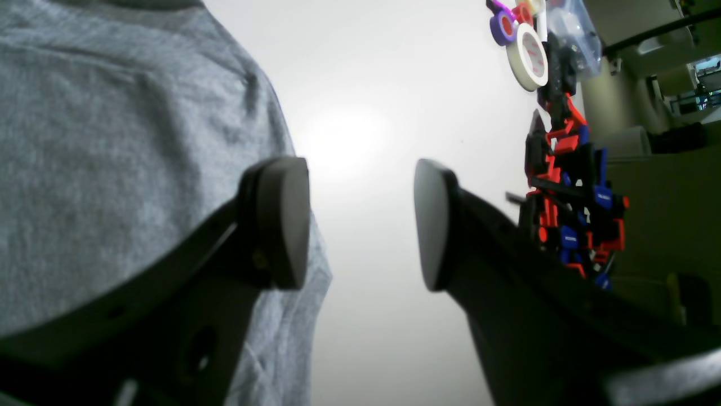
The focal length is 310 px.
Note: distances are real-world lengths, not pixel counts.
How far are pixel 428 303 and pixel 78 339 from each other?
315 mm

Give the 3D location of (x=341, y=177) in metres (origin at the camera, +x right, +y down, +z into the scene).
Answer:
(-0.018, -0.023, 0.276)

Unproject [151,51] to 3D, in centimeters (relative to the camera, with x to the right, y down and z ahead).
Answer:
(-12.7, -9.2, 18.6)

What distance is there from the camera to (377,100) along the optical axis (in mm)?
315

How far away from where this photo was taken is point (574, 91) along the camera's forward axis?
614mm

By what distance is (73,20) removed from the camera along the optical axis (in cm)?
16.6

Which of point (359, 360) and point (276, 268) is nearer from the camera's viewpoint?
point (276, 268)

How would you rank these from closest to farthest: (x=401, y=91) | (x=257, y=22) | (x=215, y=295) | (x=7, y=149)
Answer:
(x=215, y=295) → (x=7, y=149) → (x=257, y=22) → (x=401, y=91)

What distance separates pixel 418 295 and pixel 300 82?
0.234m

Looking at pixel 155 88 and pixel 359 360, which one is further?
pixel 359 360

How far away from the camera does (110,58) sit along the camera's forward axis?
0.173 meters

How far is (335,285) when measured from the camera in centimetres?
26.3

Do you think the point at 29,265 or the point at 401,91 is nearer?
the point at 29,265

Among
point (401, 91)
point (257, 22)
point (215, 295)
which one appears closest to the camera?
point (215, 295)

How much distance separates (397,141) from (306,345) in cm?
21.2

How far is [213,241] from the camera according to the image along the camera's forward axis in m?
0.075

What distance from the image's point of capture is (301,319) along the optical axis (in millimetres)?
233

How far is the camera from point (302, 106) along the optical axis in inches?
10.21

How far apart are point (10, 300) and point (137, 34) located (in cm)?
15.6

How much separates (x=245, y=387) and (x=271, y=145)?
17.0 cm

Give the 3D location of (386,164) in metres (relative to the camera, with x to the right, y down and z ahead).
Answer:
(0.025, -0.039, 0.311)

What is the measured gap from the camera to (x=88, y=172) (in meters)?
0.164

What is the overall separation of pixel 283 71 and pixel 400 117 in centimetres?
13.5
